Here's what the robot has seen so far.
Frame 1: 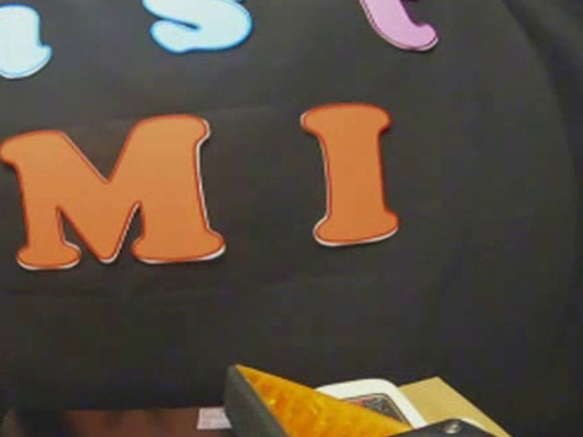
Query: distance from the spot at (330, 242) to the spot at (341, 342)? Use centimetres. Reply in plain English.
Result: From the spot at (330, 242) to the spot at (341, 342) it is 22.3 cm.
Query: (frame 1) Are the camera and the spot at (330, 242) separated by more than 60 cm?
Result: yes
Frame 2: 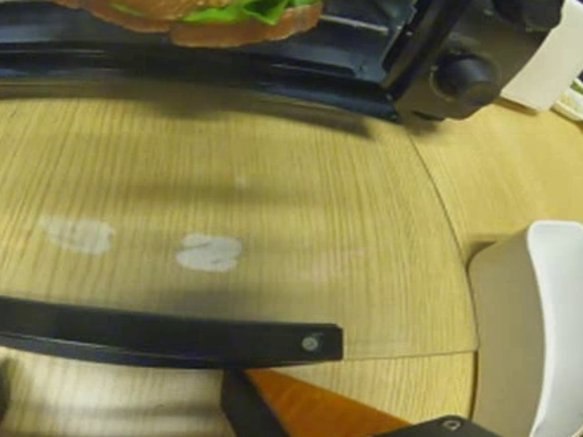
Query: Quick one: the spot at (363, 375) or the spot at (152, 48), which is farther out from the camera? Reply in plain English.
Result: Of the two, the spot at (152, 48) and the spot at (363, 375), the farther is the spot at (152, 48).
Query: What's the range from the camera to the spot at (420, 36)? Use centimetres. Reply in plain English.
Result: In camera coordinates, the spot at (420, 36) has a depth of 19.8 cm.
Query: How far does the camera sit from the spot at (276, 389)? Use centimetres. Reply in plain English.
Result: The z-distance from the camera to the spot at (276, 389) is 13.3 cm.
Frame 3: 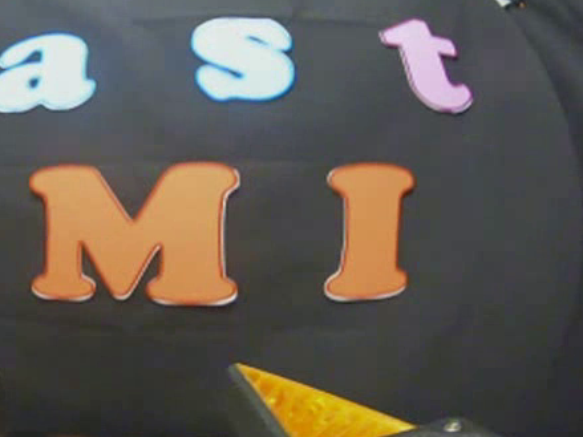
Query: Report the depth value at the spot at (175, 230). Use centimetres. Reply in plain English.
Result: As far as I can tell, the spot at (175, 230) is 75.2 cm from the camera.
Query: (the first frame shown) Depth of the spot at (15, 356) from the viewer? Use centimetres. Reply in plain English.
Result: Along the camera's viewing axis, the spot at (15, 356) is 68.4 cm out.
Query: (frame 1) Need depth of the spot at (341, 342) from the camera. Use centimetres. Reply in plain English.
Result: The spot at (341, 342) lies at roughly 82.8 cm from the camera.
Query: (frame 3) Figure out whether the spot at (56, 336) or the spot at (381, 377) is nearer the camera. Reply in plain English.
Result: Checking the spot at (381, 377) against the spot at (56, 336), the one with less depth is the spot at (56, 336).
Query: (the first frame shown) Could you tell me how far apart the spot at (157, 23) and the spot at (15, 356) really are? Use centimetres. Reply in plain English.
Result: The Euclidean distance from the spot at (157, 23) to the spot at (15, 356) measures 80.4 cm.
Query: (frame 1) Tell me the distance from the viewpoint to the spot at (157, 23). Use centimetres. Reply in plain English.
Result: The spot at (157, 23) has a depth from the camera of 71.9 cm.
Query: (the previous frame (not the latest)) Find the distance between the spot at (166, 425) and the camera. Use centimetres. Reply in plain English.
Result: The estimated depth of the spot at (166, 425) from the camera is 14.3 cm.
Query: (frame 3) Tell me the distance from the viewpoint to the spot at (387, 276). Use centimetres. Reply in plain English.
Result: The distance between the camera and the spot at (387, 276) comes out to 83.4 cm.
